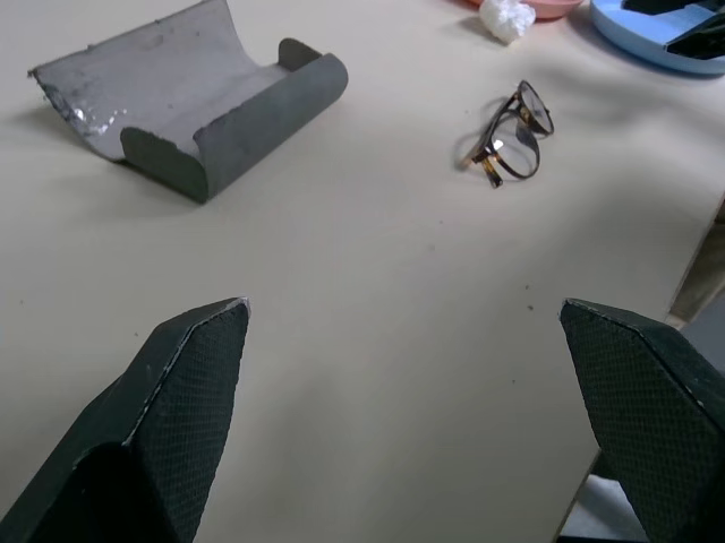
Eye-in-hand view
> Which one's further back, pixel (700, 365) or pixel (231, 328)?
pixel (231, 328)
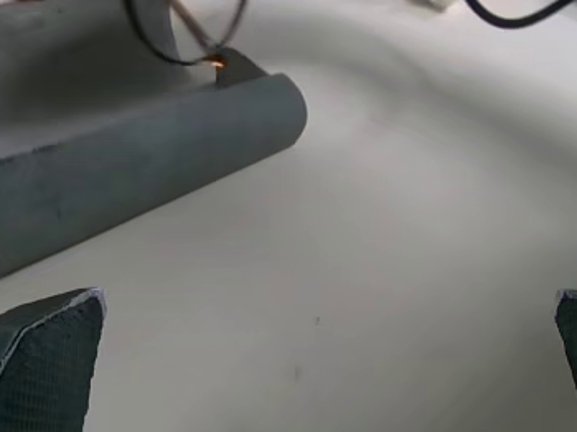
> Which one's further back, pixel (449, 12) or pixel (452, 96)?
pixel (449, 12)
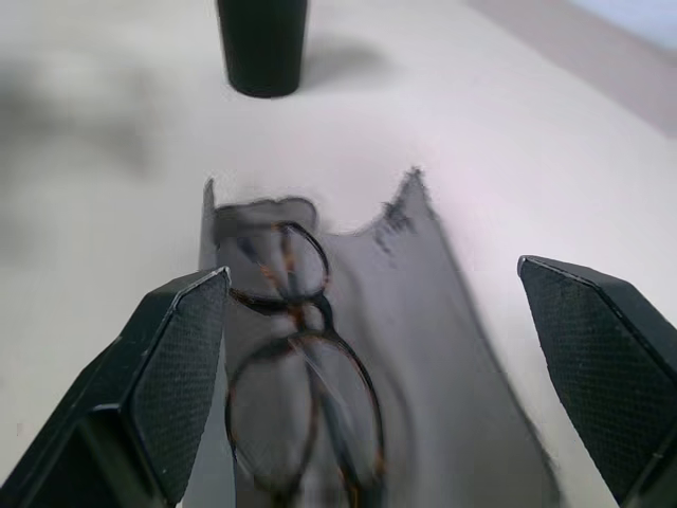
> Which one's further back, pixel (655, 338) or pixel (543, 290)?
pixel (543, 290)
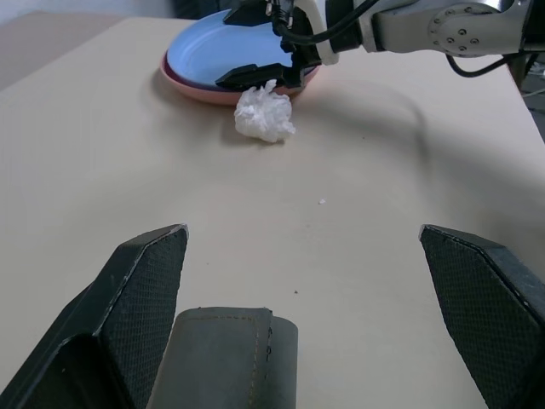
> Which one's further back, pixel (194, 312) or pixel (330, 76)?
pixel (330, 76)
